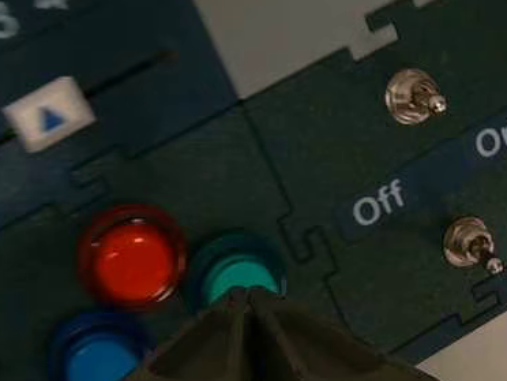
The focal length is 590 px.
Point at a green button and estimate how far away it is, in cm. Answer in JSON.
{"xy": [241, 271], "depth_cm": 17.5}
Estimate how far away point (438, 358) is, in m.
0.306
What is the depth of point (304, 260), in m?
0.188
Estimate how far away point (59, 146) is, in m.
0.167
